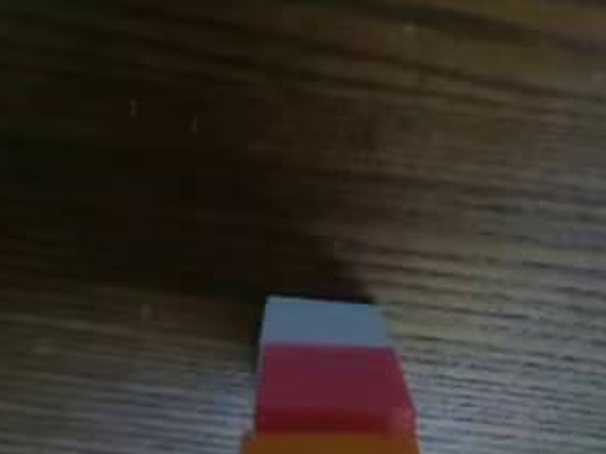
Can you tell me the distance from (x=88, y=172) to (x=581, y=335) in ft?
0.386

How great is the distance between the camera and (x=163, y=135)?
151 millimetres

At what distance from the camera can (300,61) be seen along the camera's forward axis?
148 mm

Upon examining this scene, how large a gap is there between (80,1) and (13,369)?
84mm

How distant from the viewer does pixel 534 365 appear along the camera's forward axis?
0.528 ft

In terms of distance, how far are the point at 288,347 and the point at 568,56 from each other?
85 mm

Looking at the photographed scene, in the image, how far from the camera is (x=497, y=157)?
0.152m

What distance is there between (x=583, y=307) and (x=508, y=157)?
40mm

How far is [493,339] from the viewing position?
6.29 inches

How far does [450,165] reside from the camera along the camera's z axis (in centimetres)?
15.2

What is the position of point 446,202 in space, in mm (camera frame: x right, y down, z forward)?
(32, -5, 154)

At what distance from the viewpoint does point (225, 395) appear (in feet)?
0.533

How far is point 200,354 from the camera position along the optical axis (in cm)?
16.1

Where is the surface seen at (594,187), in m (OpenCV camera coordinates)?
(0.065, -0.009, 0.153)

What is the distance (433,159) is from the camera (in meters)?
0.152

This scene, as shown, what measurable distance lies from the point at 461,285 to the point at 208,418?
0.221 ft

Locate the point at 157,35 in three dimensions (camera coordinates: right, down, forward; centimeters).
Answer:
(-3.0, -3.9, 14.8)

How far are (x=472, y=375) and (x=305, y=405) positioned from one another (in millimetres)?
66
